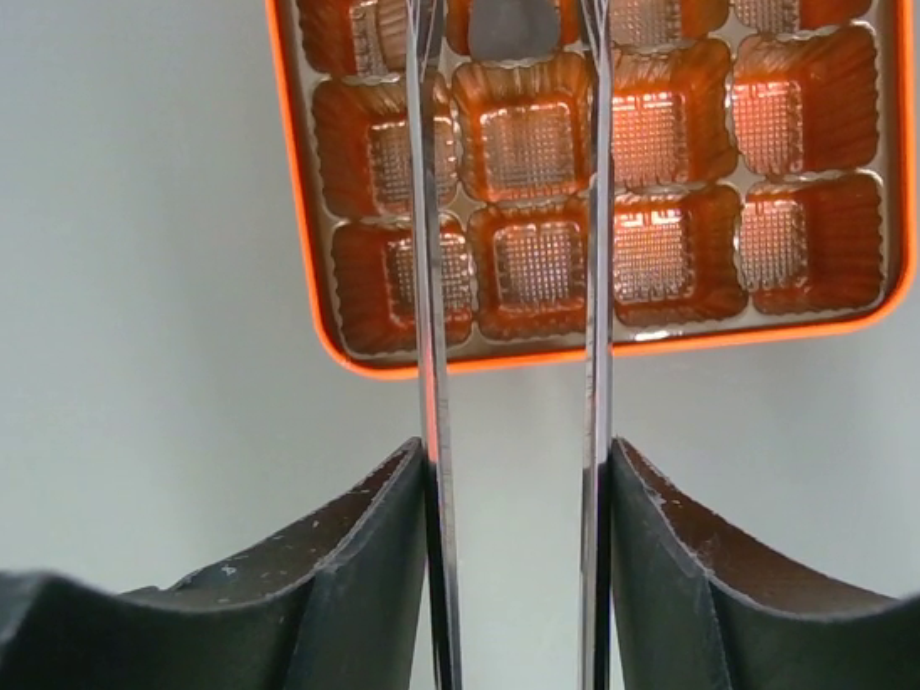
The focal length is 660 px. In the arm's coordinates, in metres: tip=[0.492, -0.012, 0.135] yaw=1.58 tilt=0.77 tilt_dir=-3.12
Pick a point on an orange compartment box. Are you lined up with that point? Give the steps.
Orange compartment box: at (763, 86)
Going straight down, the gripper lands at: (525, 385)
Gap right in the picture ≈ 0.086 m
Gap up in the picture ≈ 0.111 m
Picture right, in the arm's axes = (cos(yaw), sin(yaw)) = (cos(1.58), sin(1.58)) = (-0.009, 1.000)
Picture up, in the arm's axes = (-sin(yaw), cos(yaw)) = (-1.000, -0.009)
Move = gap right * picture right + gap up * picture up = 0.086 * (-0.009, 1.000) + 0.111 * (-1.000, -0.009) = (-0.112, 0.085) m
Target = tip + move = (0.492, -0.012) + (-0.112, 0.085) = (0.380, 0.073) m
Distance to move = sqrt((-0.112)^2 + 0.085^2) = 0.141 m
Lined up (within 0.02 m)? 0.141 >= 0.02, so no
